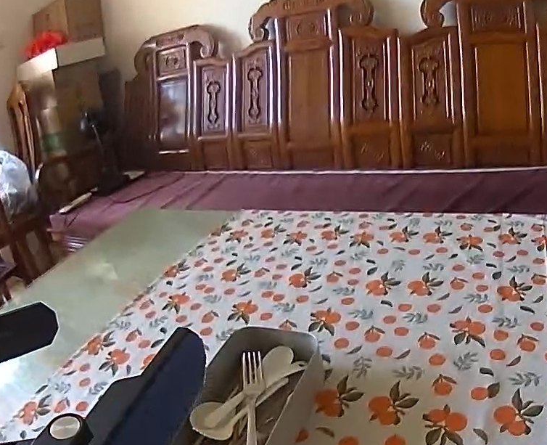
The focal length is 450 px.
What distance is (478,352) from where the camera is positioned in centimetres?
49.7

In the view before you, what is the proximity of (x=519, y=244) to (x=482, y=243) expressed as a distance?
0.07 m

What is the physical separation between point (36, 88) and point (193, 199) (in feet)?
3.81

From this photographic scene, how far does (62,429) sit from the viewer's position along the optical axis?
7.8 cm

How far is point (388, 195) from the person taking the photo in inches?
50.94

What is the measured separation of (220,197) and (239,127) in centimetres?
39.8

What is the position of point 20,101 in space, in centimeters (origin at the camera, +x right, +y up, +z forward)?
(-129.4, 56.0, 191.4)

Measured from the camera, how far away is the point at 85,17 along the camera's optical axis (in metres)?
2.07

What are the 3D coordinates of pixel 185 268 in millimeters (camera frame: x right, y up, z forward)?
(-179, -92, 884)

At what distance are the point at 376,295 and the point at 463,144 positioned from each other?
37.04 inches

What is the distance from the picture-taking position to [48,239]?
6.206 feet

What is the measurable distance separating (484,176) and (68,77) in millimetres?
1919

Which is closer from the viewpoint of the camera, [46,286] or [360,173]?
[46,286]

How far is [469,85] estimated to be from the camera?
1336mm

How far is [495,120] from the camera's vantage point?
1.31 meters

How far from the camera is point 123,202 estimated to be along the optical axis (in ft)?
5.75

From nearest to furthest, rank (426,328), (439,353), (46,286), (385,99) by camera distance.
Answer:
(439,353) < (426,328) < (46,286) < (385,99)

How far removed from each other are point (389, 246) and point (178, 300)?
0.39m

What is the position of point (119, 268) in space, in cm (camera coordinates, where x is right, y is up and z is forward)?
(-34.6, -10.1, 94.8)

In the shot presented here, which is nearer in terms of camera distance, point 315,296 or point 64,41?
point 315,296

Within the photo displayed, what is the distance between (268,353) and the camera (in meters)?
0.57

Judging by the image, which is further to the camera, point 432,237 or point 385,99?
point 385,99

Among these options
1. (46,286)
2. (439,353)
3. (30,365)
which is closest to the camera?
(439,353)
